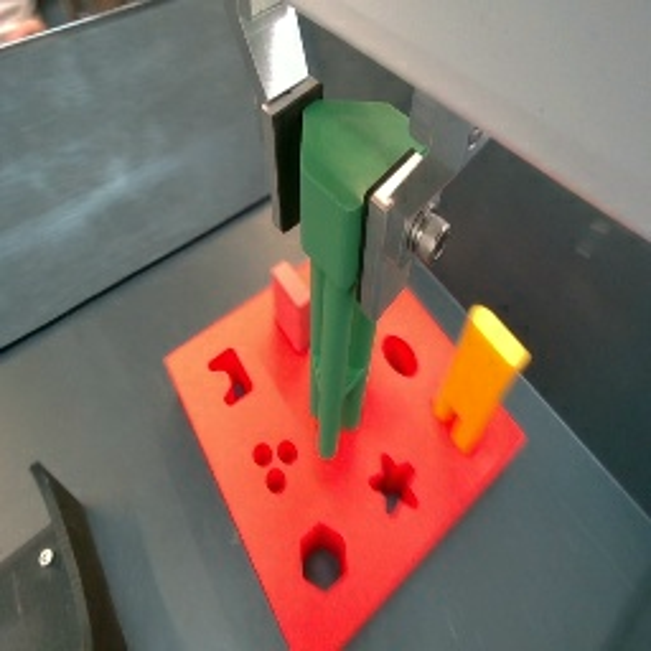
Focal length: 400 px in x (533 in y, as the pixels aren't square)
- Depth of point (392,385) minus depth of point (273,499)?
[A] 0.6 centimeters
[B] 5.0 centimeters
[C] 1.3 centimeters
[D] 2.5 centimeters
- B
- From point (512,370), how far is point (273,499)?
[A] 30.4 centimeters
[B] 49.8 centimeters
[C] 18.6 centimeters
- C
- How far away does point (39,349) sit from the point where this was shot?
[A] 80.1 centimeters
[B] 41.7 centimeters
- B
